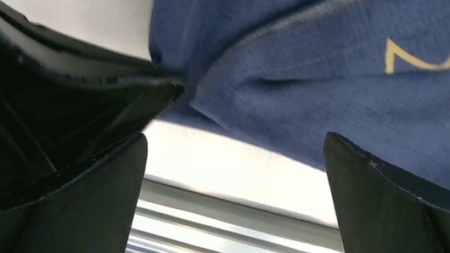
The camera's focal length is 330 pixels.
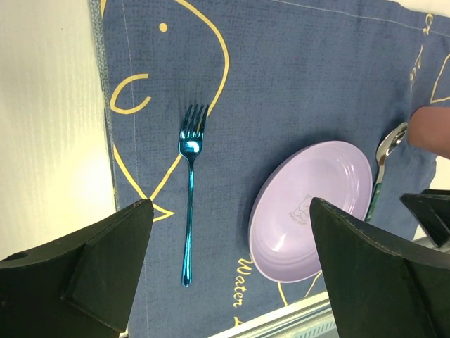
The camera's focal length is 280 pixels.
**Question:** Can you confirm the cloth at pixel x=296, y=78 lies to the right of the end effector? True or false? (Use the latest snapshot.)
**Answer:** True.

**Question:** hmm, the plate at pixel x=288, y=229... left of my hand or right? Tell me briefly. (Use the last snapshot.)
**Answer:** From what I can see, right.

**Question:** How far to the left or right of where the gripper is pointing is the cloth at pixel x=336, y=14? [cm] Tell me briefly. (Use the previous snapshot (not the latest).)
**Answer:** For the cloth at pixel x=336, y=14: 5.3 centimetres right.

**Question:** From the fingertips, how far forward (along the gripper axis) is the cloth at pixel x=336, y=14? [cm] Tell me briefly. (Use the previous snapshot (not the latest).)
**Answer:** Estimated 6.4 centimetres.

